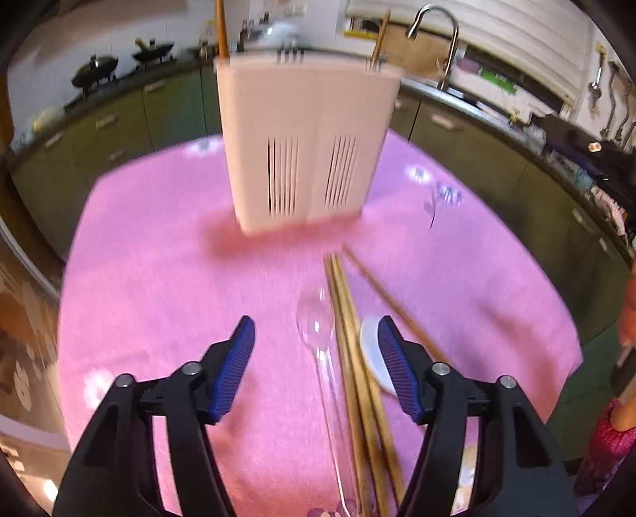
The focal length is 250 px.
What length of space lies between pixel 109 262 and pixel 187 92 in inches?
56.80

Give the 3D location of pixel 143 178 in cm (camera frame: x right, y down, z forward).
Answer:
(-25.5, -12.2, 28.3)

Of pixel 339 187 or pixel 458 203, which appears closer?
pixel 339 187

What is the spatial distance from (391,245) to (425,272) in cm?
4.5

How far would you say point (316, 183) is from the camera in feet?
0.68

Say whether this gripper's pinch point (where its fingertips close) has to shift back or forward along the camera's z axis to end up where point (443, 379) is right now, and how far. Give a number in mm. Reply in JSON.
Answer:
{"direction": "back", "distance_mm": 63}

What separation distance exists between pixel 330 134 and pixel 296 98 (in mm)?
43

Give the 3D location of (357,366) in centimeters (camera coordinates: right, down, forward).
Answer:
(3.0, 7.5, 16.2)

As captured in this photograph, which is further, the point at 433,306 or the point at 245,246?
the point at 245,246

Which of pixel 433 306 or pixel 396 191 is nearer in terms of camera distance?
pixel 433 306

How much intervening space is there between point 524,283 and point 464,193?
0.570 feet

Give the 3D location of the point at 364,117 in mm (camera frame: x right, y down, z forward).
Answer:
(38, -112, 166)

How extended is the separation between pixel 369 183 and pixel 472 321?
169mm

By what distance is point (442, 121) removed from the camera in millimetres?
611

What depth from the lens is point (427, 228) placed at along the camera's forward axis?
0.874 feet

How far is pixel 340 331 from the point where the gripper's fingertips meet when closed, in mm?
56

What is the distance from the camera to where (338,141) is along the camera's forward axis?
17.9 centimetres

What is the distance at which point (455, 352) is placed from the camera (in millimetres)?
175

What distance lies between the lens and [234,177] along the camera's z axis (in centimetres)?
17.7

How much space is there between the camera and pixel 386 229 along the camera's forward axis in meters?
0.26

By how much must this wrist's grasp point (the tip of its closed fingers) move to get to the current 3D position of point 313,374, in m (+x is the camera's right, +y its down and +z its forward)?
(-0.001, 0.045, 0.028)

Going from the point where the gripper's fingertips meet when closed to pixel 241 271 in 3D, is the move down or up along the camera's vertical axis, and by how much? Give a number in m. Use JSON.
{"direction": "up", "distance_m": 0.026}

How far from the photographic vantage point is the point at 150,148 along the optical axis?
3.616ft

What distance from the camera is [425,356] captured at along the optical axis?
83mm

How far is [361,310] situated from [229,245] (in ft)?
0.43

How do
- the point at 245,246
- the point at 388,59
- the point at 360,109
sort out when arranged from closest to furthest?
the point at 360,109, the point at 245,246, the point at 388,59

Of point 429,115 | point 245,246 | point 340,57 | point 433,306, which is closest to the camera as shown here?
point 433,306
